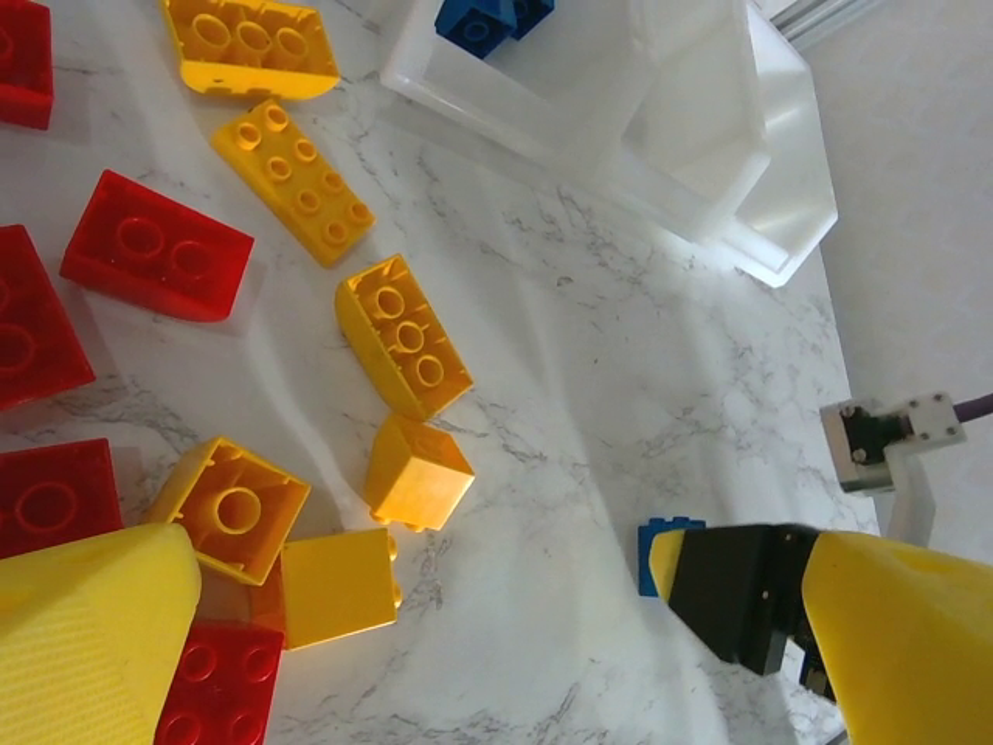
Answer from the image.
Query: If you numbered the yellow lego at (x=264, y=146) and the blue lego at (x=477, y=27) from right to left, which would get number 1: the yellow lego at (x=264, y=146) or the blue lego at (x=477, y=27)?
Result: The blue lego.
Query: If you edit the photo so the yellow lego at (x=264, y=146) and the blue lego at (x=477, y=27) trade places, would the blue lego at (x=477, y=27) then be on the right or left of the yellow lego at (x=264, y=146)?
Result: Left.
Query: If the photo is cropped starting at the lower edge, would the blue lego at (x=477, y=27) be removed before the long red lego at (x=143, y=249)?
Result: No.
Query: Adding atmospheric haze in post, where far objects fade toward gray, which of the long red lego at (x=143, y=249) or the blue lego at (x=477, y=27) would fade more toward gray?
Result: The blue lego.
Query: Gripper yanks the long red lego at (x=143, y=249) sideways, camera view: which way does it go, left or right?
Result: Right.
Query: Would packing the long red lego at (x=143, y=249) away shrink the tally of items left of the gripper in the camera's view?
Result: Yes.
